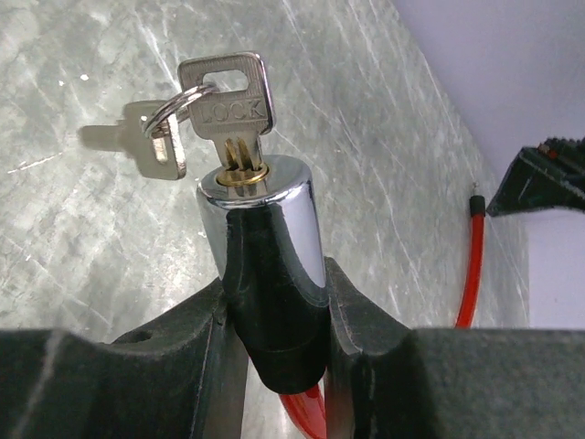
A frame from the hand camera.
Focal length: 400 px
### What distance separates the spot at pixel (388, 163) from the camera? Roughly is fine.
36 cm.

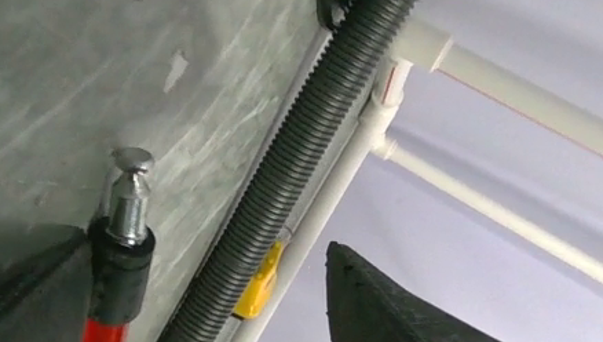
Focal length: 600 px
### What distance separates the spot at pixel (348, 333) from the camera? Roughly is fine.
12 cm.

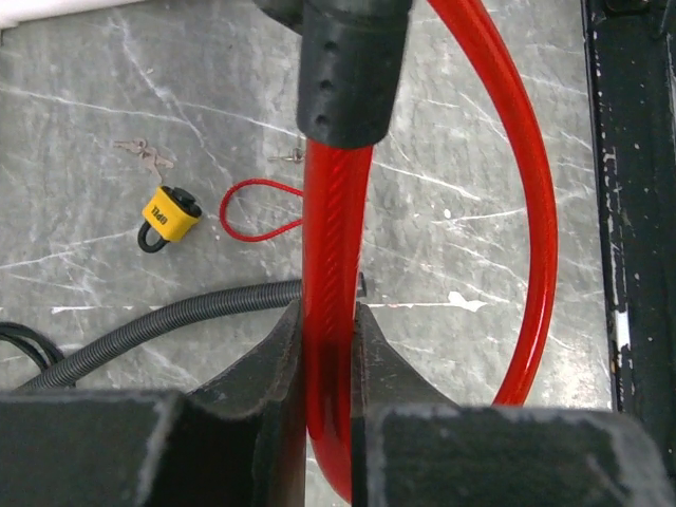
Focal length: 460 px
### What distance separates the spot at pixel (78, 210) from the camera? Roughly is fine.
50 cm.

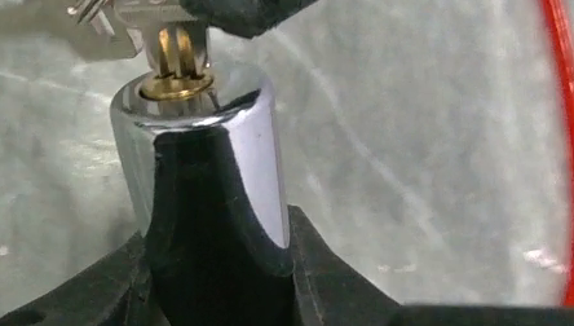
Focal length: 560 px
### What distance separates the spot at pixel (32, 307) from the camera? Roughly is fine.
8 cm.

